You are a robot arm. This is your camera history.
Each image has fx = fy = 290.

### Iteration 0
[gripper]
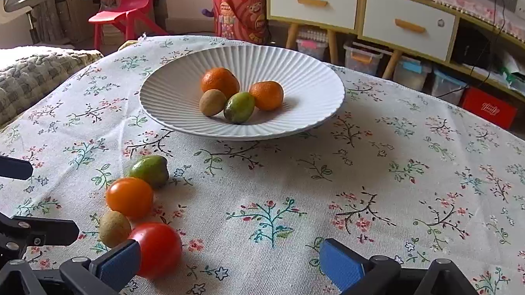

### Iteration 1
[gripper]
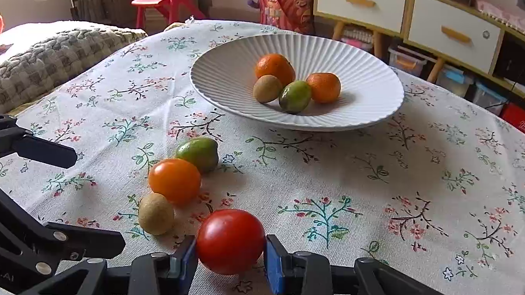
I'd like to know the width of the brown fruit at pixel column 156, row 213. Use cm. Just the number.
2.3
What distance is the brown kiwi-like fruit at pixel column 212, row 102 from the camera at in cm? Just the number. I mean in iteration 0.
27.4
